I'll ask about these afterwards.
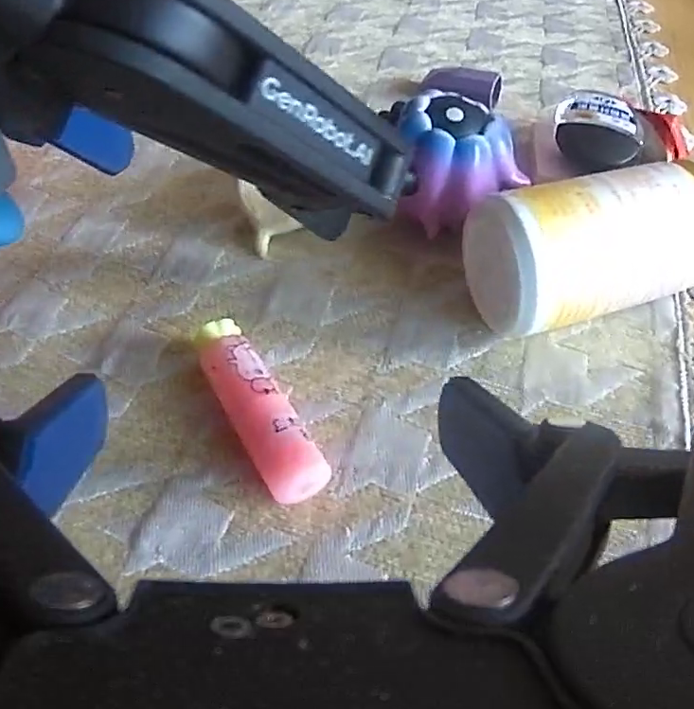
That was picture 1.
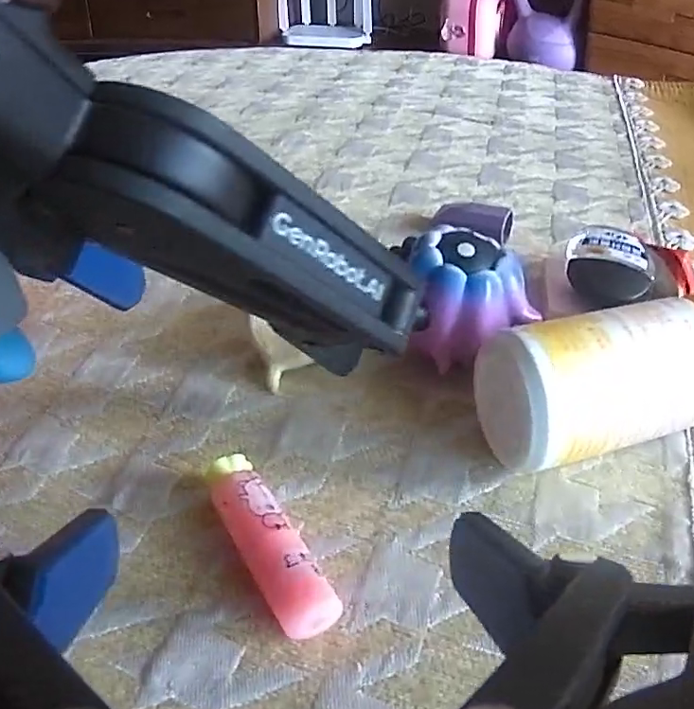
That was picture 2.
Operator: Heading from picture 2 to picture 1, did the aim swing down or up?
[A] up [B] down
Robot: [B]
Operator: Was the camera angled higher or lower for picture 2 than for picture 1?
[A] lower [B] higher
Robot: [B]
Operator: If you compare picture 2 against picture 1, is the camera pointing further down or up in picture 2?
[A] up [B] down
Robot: [A]
